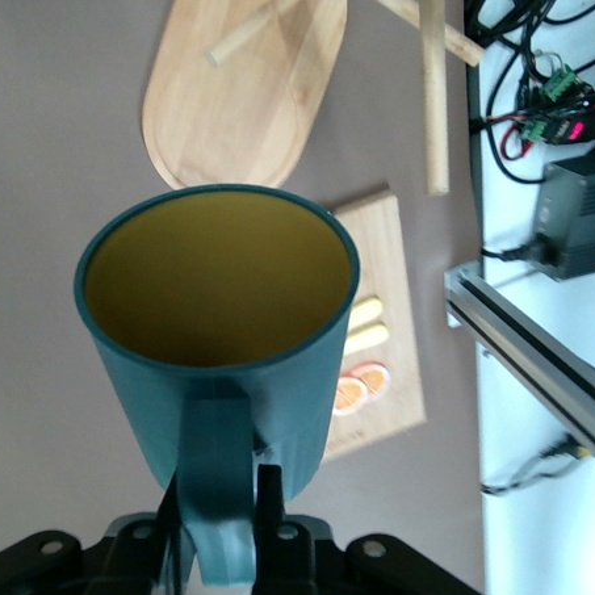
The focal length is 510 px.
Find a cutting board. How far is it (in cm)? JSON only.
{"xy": [230, 118], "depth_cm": 41.8}
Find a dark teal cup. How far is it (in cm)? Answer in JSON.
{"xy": [216, 289], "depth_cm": 18.5}
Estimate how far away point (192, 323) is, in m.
0.189
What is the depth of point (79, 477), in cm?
60.1
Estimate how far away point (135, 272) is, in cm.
16.8
